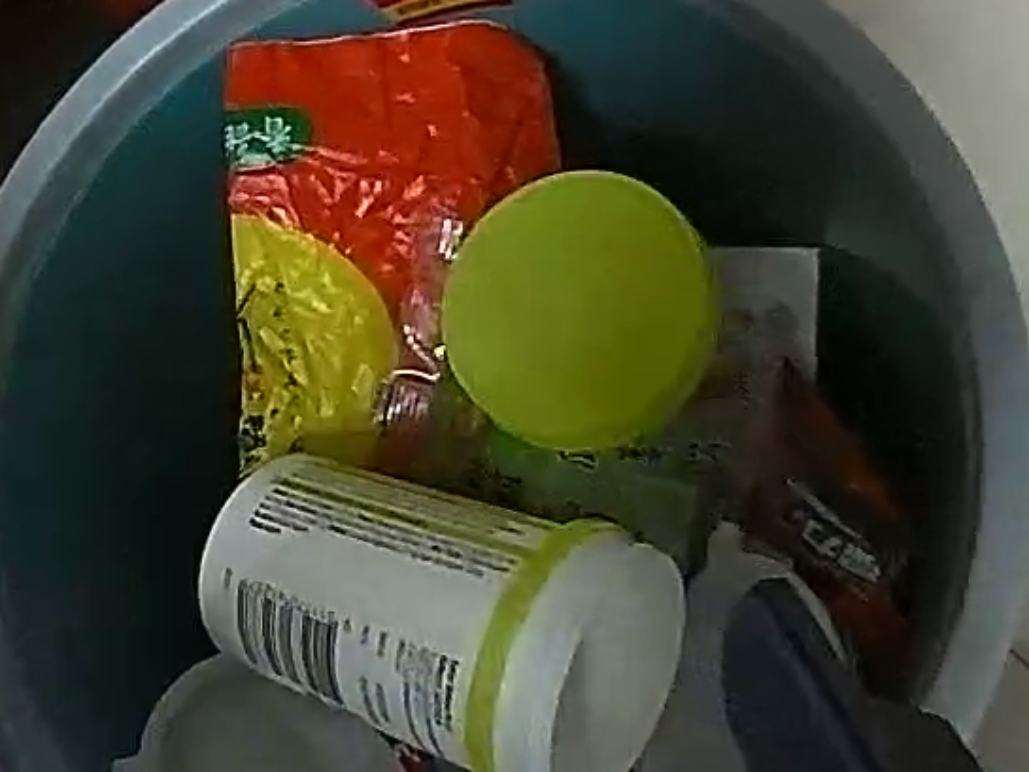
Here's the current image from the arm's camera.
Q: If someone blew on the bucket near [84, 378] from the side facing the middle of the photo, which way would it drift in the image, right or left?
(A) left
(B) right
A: A
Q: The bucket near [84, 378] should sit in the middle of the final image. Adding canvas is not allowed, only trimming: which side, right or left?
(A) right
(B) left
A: A
